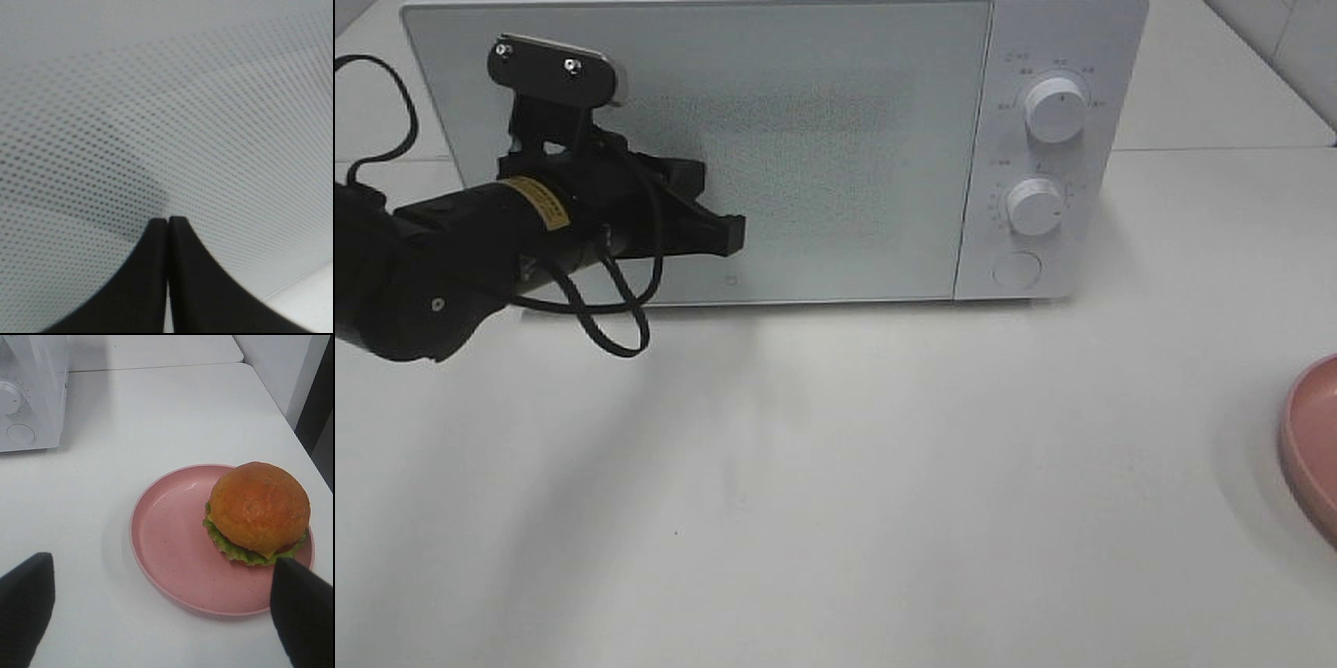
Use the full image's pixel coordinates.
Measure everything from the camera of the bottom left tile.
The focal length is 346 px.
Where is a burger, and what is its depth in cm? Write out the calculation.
Location: (258, 512)
Edge pixels: (205, 507), (308, 521)
Span in the image = √((308 − 205)² + (521 − 507)²) = 104 px
Real span ≈ 10.2 cm
Distance = focal length × real span / span in the image = 346 × 10.2 / 104 = 33.9 cm
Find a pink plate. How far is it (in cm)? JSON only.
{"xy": [173, 551], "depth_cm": 38.3}
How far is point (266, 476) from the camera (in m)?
0.331
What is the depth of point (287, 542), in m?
0.323
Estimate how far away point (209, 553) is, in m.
0.382
